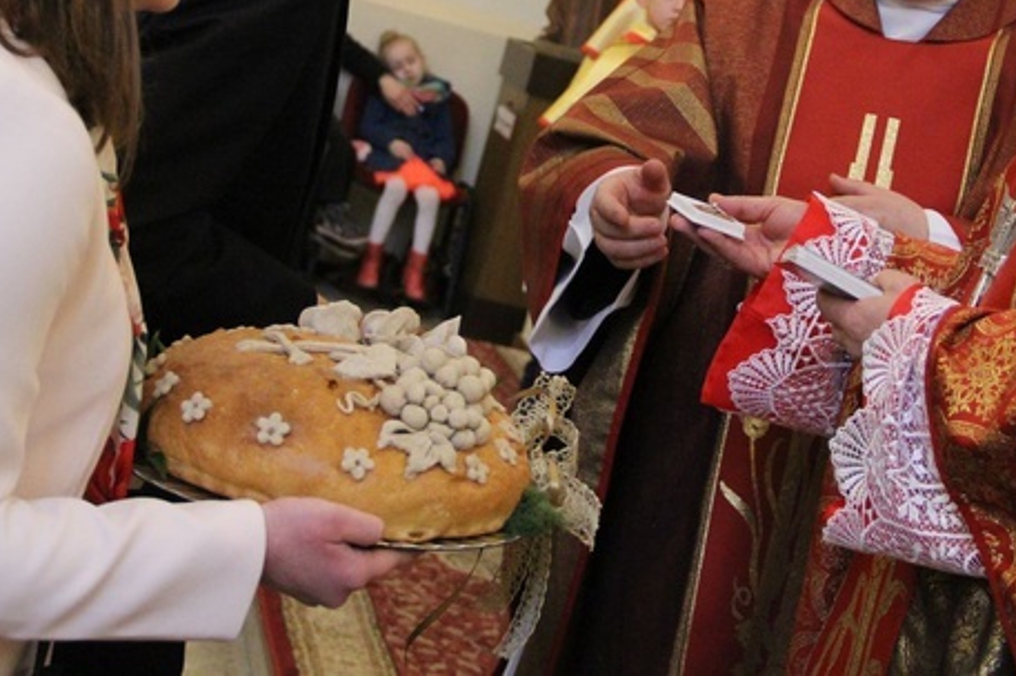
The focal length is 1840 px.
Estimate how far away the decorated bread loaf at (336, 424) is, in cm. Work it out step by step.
Endpoints: (149, 363), (531, 462)
True size ≈ 40.8 cm
Size in the image = √((531 - 149)² + (462 - 363)²) = 395 px
Distance from the camera = focal length · true size / size in the image = 1840 · 40.8 / 395 = 190.1 cm
